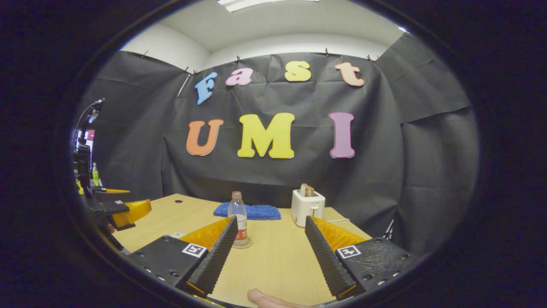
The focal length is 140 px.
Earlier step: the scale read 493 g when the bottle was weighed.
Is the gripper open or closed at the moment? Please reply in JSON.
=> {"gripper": "open"}
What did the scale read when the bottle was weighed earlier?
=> The scale read 493 g.
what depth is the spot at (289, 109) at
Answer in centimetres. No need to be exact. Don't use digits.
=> eighty-one centimetres
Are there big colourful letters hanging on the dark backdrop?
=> Yes, there are.
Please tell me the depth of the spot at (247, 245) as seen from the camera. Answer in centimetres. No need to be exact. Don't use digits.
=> thirty-seven centimetres
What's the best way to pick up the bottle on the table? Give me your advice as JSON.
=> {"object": "bottle", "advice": "Grip it around the middle with gentle, even pressure and keep it upright so it doesn't tip over."}
